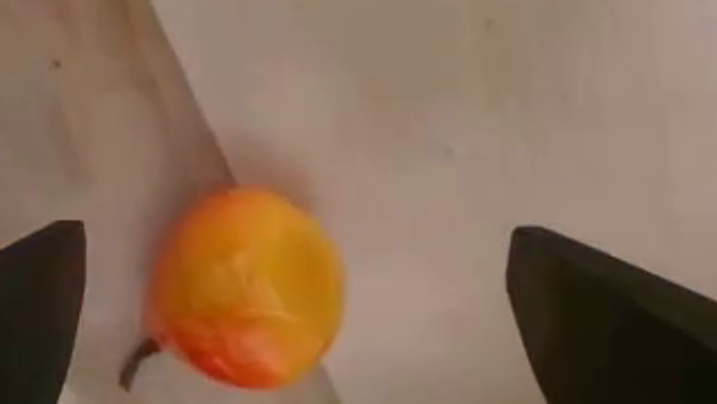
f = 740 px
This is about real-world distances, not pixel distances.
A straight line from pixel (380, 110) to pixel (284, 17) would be 2.4 centimeters long.
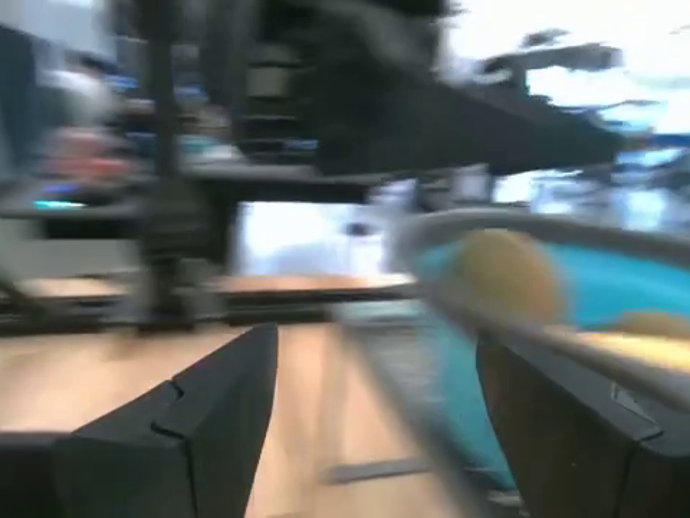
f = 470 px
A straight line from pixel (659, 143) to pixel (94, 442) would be 465.9 centimeters long.
